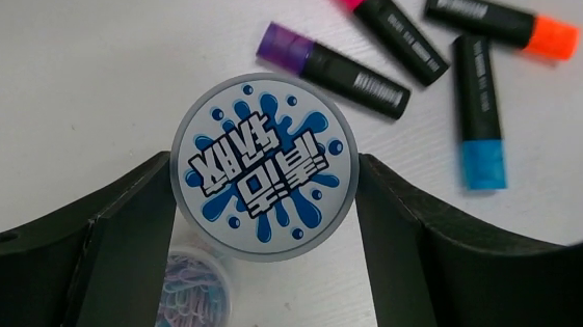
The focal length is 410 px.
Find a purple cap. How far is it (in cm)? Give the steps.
Pixel: (283, 48)
Edge pixels: (262, 37), (305, 58)
Size in the image = √((305 − 262)² + (58 − 37)²) = 48 px
Actual size ≈ 3.1 cm
Depth = focal length × actual size / size in the image = 410 × 3.1 / 48 = 26.5 cm
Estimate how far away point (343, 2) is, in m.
0.287
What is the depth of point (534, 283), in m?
0.048
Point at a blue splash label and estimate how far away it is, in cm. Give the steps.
Pixel: (264, 168)
Edge pixels: (189, 113), (342, 218)
Size in the image = √((342 − 189)² + (218 − 113)²) = 186 px
Actual size ≈ 6.2 cm
Depth = focal length × actual size / size in the image = 410 × 6.2 / 186 = 13.7 cm
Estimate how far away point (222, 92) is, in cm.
13.8
